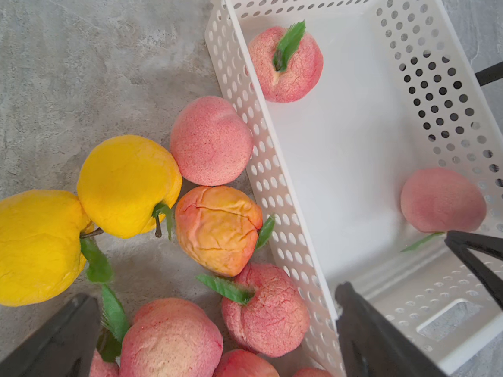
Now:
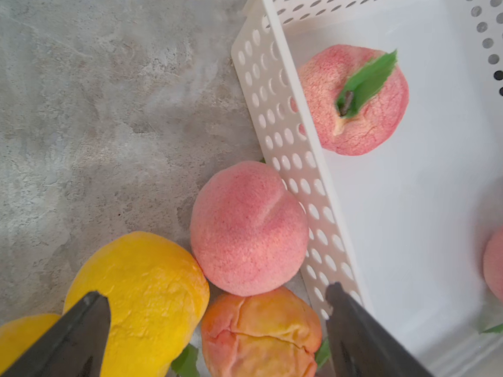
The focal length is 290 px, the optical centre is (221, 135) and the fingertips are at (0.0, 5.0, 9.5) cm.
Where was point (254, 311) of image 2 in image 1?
[213, 194]
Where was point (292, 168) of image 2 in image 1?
[243, 104]
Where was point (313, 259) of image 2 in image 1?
[259, 172]
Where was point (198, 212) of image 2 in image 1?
[176, 123]
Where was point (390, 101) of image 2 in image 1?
[306, 58]
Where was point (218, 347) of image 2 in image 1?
[186, 216]
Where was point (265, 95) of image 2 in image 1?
[225, 57]
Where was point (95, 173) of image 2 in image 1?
[102, 108]
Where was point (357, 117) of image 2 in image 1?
[286, 70]
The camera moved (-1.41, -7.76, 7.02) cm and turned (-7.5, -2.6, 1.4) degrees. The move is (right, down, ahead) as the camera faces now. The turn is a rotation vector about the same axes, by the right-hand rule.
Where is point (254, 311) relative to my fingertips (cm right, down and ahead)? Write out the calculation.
In image 1: (213, 194)
Lens distortion: small
Corrected for the turn = (213, 194) rotated by (7.5, 2.6, -1.4) degrees = (227, 155)
Parallax in y = 155 - 311 = -156 px
Pixels from centre = 155 - 135 = 20 px
Depth = (focal length × move down - pixels from centre × move ahead) / parallax = (290 × (-7.76) - 20 × 7.02) / (-156) = (-2250.4 - 140.4) / (-156) = -2390.8 / (-156) = 15.3 cm
Right of the camera ≈ 1.7 cm
Down from the camera ≈ 8.7 cm
From the fingertips = (right, down, depth) - fingertips = (1.7, 8.7, 15.3) - (0.0, 5.0, 9.5) = (1.7, 3.7, 5.8) cm
Between the fingers? no
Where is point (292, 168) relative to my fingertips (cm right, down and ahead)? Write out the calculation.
In image 1: (243, 104)
Lens distortion: small
Corrected for the turn = (243, 104) rotated by (7.5, 2.6, -1.4) degrees = (256, 64)
Parallax in y = 64 - 168 = -104 px
Pixels from centre = 64 - 135 = -71 px
Depth = (focal length × move down - pixels from centre × move ahead) / parallax = (290 × (-7.76) - (-71) × 7.02) / (-104) = (-2250.4 - (-498.42)) / (-104) = -1751.98 / (-104) = 16.8 cm
Right of the camera = (x - centre x) × depth / focal length = (292 - 221) × 16.8 / 290 = 4.1 cm
Down from the camera = (y - centre y) × depth / focal length = (168 - 135) × 16.8 / 290 = 1.9 cm
From the fingertips = (right, down, depth) - fingertips = (4.1, 1.9, 16.8) - (0.0, 5.0, 9.5) = (4.1, -3.1, 7.3) cm
Between the fingers? no
